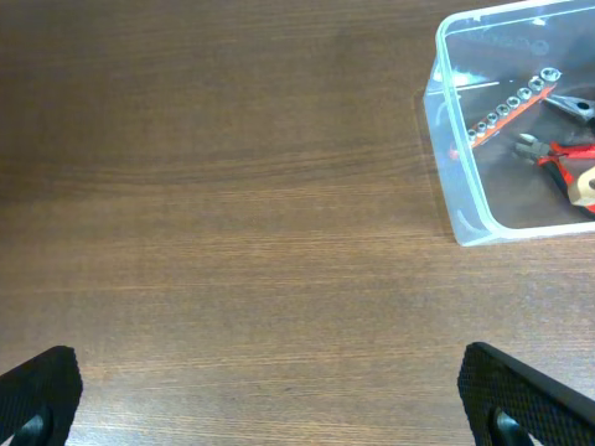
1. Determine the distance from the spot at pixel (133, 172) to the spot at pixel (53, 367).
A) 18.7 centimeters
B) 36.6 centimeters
B
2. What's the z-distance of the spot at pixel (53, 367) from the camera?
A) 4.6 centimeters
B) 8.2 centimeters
B
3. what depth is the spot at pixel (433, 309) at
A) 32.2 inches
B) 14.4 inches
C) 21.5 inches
B
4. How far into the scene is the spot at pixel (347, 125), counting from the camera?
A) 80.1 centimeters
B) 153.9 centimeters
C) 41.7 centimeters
C
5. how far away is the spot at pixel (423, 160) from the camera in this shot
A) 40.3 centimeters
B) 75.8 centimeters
A
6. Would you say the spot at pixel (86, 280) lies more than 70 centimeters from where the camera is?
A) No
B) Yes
A
